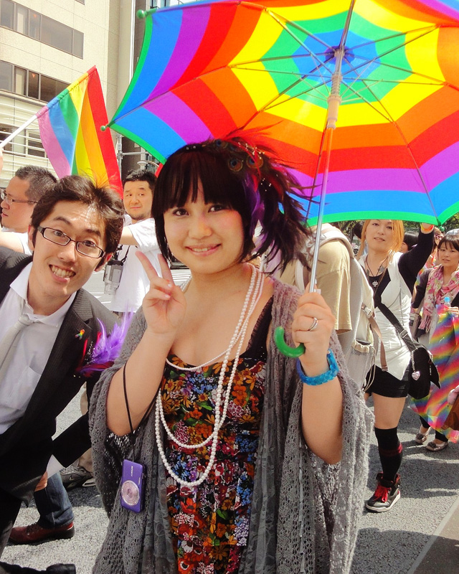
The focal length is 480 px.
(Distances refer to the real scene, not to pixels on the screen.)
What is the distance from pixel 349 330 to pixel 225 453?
1117 millimetres

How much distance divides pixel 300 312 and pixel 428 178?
858mm

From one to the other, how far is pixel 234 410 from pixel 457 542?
2.46m

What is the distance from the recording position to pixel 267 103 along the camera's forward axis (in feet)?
5.62

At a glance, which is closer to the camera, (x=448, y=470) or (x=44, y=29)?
(x=448, y=470)

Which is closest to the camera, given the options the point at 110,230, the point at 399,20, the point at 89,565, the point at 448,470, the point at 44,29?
the point at 399,20

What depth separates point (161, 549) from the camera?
133 centimetres

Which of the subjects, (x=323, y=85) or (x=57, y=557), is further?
(x=57, y=557)

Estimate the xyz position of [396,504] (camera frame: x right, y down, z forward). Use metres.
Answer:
(1.17, 1.52, 3.40)

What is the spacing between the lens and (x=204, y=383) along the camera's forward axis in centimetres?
131

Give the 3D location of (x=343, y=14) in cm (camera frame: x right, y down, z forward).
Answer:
(30, -73, 129)

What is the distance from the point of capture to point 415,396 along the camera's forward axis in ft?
10.9

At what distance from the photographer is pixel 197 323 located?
144cm

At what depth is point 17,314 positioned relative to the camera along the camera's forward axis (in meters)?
1.95

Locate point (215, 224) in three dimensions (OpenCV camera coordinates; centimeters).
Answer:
(-4, -17, 131)

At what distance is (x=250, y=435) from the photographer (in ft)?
4.33

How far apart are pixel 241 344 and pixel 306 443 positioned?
31 centimetres

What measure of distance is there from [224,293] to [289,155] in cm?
60

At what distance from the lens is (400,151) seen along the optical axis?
1655 millimetres

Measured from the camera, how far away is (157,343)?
52.9 inches

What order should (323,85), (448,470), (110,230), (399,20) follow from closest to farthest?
(399,20) < (323,85) < (110,230) < (448,470)

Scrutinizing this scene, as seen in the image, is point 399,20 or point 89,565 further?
point 89,565

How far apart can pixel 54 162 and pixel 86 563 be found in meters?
2.34
